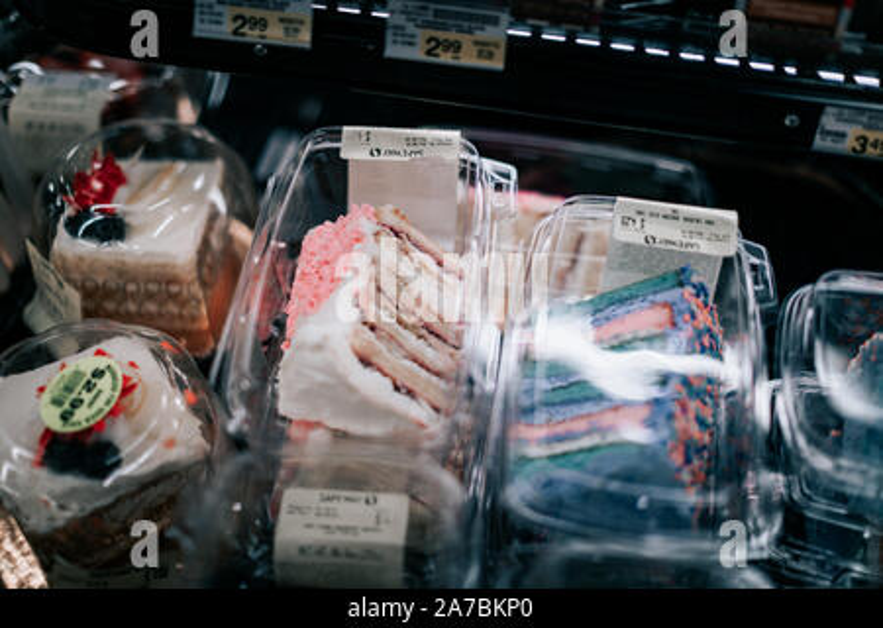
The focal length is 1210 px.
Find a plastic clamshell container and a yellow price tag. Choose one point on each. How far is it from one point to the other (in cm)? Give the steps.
Plastic clamshell container: pixel (626, 409), depth ~ 54.8 cm
Yellow price tag: pixel (269, 26), depth ~ 57.4 cm
Gap in the image plane ~ 24.4 cm
Depth gap = 57.4 - 54.8 = 2.6 cm
Total distance = sqrt(gap in the image plane**2 + depth gap**2) = sqrt(24.4**2 + 2.6**2) = 24.5 cm
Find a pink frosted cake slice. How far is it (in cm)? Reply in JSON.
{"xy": [371, 326], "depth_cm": 57.8}
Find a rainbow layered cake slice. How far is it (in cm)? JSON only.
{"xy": [619, 407], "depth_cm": 55.0}
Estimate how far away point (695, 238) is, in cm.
59.5
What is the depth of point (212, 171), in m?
0.691
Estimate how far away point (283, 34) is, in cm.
57.4
